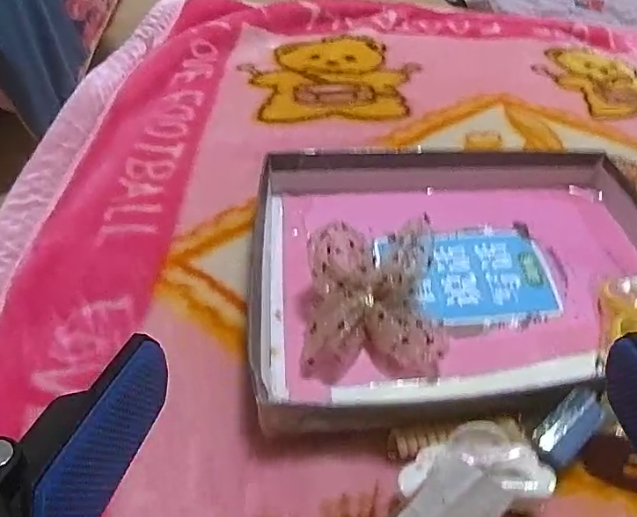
Operator: Give the depth of pixel column 87, row 2 relative to the camera.
a. 48.9 cm
b. 233.3 cm
c. 138.6 cm
d. 82.4 cm
Robot: a
Operator: Tell me how far it is between pixel column 569, row 338 and pixel column 440, row 120.
a. 46.1 cm
b. 28.7 cm
c. 17.9 cm
Robot: b
Operator: What distance is pixel column 200, row 275 from the camera at?
a. 20.2 cm
b. 38.0 cm
c. 71.6 cm
Robot: b
Operator: In terms of depth, which comes first from the camera: pixel column 569, row 338 or pixel column 440, row 120?
a. pixel column 440, row 120
b. pixel column 569, row 338
Robot: b
Operator: the depth at pixel column 549, row 185?
a. 45.1 cm
b. 30.0 cm
c. 67.7 cm
d. 20.0 cm
Robot: a
Operator: Figure out whether pixel column 454, row 383 or pixel column 572, row 398 is nearer the camera.
a. pixel column 572, row 398
b. pixel column 454, row 383
Robot: a
Operator: Using depth, how far is pixel column 454, row 383 from pixel column 200, row 275?
a. 18.8 cm
b. 8.6 cm
c. 1.8 cm
d. 3.9 cm
Robot: a
